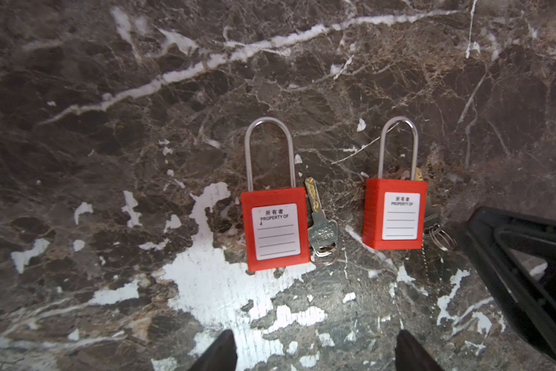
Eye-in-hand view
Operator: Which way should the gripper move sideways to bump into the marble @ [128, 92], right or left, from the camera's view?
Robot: left
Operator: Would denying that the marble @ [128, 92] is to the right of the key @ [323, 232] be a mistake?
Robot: no
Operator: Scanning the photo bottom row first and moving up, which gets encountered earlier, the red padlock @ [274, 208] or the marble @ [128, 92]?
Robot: the red padlock
